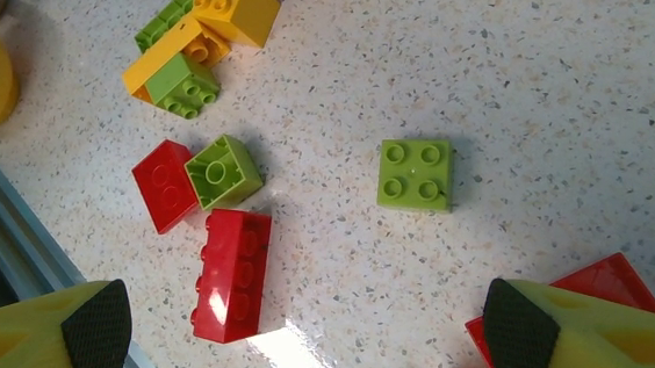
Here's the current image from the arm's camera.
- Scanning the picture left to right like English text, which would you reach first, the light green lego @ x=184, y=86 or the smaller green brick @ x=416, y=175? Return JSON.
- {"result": "the light green lego"}
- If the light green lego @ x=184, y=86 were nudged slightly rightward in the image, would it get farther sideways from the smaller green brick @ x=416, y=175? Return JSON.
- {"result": "no"}
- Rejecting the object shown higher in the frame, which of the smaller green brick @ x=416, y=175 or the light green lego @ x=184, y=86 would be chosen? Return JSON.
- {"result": "the smaller green brick"}
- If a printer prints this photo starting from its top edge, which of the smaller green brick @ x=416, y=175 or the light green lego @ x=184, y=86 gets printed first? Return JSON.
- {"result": "the light green lego"}
